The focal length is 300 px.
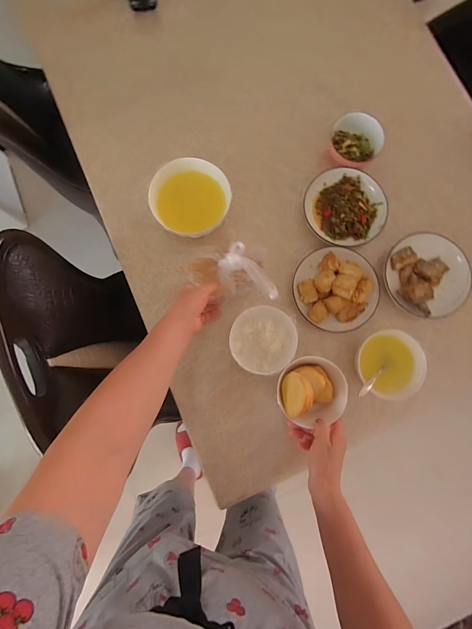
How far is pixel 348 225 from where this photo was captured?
25.07 inches

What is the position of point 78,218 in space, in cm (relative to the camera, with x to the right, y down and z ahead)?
(-76.7, -46.4, 146.9)

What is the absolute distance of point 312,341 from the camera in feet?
2.086

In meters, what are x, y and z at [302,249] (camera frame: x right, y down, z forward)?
(0.142, -0.138, 0.647)

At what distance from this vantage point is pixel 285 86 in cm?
71.0

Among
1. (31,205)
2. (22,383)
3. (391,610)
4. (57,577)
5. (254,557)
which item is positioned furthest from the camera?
(31,205)

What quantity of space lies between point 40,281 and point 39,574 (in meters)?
0.457

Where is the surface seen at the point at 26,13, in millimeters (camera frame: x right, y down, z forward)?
(-474, -682, 685)

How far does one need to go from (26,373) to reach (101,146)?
1.652ft

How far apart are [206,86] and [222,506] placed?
902 millimetres

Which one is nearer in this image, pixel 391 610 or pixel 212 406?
pixel 391 610

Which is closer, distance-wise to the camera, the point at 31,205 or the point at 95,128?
the point at 95,128

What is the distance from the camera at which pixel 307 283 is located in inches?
24.15

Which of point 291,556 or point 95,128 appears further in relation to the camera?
point 95,128

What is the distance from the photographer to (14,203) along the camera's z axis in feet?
4.478

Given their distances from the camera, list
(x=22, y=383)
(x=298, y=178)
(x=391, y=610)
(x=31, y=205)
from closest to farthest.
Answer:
1. (x=391, y=610)
2. (x=22, y=383)
3. (x=298, y=178)
4. (x=31, y=205)

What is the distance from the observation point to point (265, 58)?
0.712 metres

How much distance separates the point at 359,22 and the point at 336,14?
0.186 ft

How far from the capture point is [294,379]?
0.535 metres

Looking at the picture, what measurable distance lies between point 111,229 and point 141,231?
61 millimetres

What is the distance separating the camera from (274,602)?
15.91 inches

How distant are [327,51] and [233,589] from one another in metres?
1.058

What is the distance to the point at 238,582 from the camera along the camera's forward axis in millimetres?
414
